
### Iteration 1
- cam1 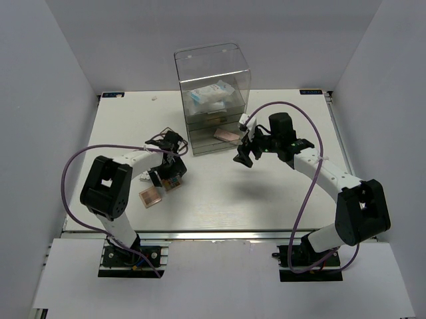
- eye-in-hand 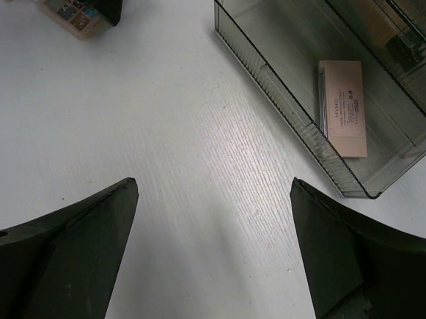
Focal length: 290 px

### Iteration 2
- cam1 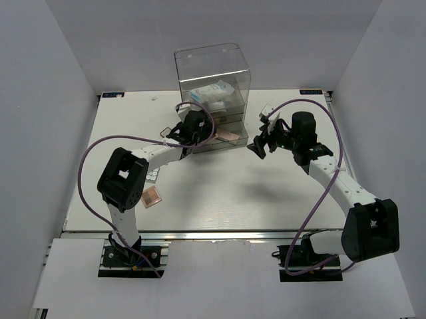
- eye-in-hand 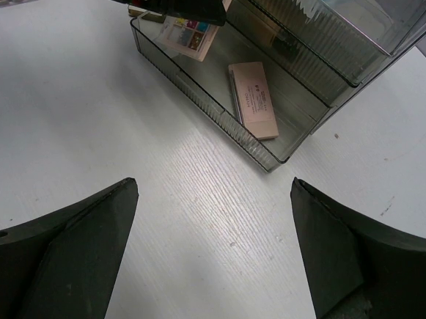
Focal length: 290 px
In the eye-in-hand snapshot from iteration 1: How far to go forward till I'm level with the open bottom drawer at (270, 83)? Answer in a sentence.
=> Measured along the approach axis, the fingertips are short of the open bottom drawer at (270, 83) by 15.5 centimetres.
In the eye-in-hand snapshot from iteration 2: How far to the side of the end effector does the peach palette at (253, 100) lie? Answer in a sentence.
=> The left/right gap between the gripper fingers and the peach palette at (253, 100) measures 3.9 centimetres right.
